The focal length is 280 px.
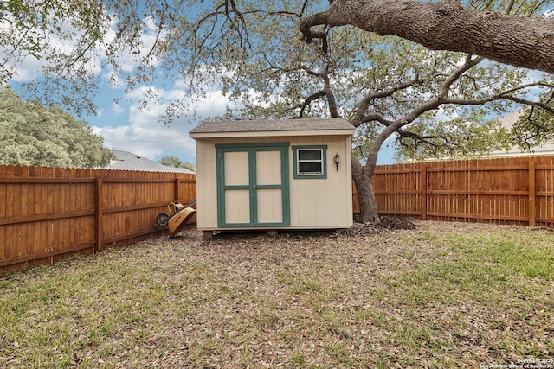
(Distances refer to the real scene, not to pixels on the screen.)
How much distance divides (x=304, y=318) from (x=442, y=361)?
1182 millimetres

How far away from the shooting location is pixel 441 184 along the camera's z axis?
29.2 feet

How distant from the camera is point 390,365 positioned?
2.09m

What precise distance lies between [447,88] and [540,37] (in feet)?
22.1

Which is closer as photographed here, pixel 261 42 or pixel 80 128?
pixel 261 42

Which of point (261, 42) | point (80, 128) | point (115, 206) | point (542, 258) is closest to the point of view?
point (542, 258)

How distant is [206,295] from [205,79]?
539cm

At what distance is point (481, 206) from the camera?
26.8 ft

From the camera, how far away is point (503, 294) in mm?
3143

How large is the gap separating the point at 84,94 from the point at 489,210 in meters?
10.6

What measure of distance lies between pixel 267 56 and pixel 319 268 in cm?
594

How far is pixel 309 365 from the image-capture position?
2.10 meters

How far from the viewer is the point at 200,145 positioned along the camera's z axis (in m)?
6.55

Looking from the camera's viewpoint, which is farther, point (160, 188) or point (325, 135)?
point (160, 188)

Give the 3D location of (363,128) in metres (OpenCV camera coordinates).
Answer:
(3.28, -2.14, 10.66)

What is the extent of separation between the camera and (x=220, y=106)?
33.2ft

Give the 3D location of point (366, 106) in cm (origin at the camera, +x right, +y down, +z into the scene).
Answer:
(296, -257, 927)

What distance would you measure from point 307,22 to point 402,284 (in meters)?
4.45

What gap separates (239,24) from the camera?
6512mm

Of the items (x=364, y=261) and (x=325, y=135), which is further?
(x=325, y=135)

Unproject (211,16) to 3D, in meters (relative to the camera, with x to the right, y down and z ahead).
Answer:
(-1.37, -3.53, 5.89)

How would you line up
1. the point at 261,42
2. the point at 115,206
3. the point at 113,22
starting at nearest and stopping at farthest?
the point at 113,22 < the point at 115,206 < the point at 261,42

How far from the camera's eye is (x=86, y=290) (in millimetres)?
3580
